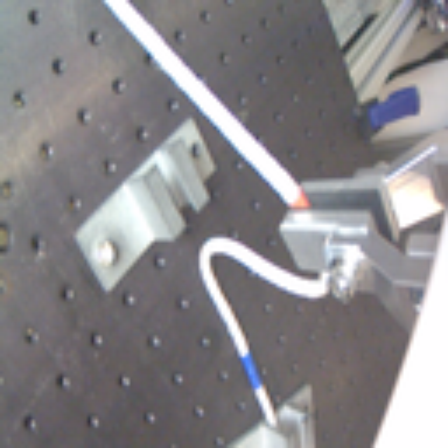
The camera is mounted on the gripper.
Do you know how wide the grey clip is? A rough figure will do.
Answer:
4 cm
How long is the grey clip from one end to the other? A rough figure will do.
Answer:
9 cm
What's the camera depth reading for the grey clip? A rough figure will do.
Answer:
19 cm
